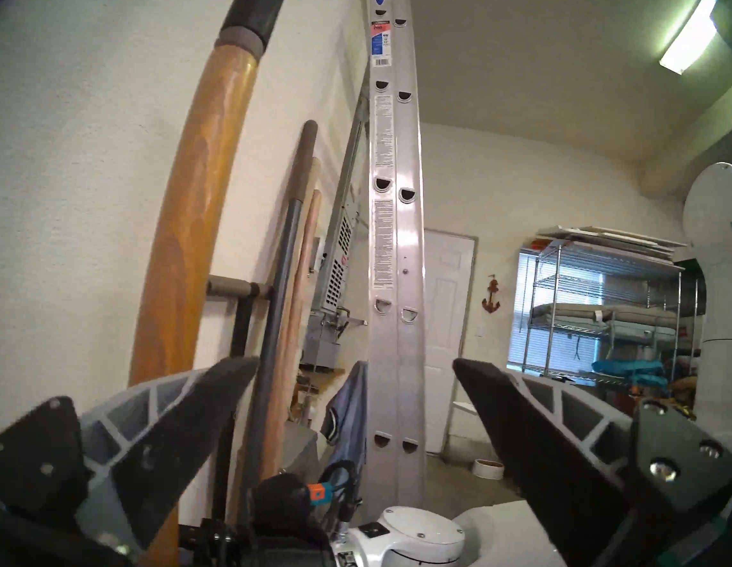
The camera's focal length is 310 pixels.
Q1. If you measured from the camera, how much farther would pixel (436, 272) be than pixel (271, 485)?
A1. Roughly 2.757m farther from the camera.

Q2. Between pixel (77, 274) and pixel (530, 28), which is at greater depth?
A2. Pixel (530, 28) is further.

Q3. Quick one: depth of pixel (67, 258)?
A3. The depth is 0.251m.

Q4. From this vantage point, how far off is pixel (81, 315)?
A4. 0.277m.

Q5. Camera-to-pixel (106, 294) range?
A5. It's about 0.308m away.

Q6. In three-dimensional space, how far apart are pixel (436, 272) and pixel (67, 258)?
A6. Roughly 2.875m.

